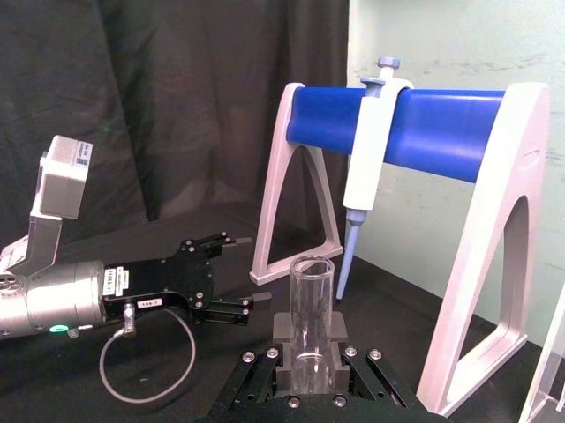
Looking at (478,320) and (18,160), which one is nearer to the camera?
(478,320)

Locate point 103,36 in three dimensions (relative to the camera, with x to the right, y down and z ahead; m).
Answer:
(-0.307, -0.304, 0.594)

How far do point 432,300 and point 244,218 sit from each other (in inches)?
16.39

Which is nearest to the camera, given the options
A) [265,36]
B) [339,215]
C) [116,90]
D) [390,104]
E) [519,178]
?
[519,178]

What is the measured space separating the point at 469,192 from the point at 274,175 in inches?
17.63

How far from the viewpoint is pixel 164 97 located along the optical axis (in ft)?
2.279

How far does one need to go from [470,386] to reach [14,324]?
1.311 feet

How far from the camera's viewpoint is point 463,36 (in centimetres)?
62.5

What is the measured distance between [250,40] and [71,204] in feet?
2.070

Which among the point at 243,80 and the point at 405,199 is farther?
the point at 405,199

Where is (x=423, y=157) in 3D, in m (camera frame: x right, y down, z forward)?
(0.123, -0.048, 0.300)

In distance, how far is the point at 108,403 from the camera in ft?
1.097

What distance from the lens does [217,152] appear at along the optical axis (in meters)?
0.798

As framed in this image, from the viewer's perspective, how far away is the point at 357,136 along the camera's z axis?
318mm

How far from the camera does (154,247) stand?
636 mm

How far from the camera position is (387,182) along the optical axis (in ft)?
2.824

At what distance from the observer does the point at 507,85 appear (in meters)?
0.592

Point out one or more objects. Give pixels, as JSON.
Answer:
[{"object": "colourless test tube", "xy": [311, 312]}]
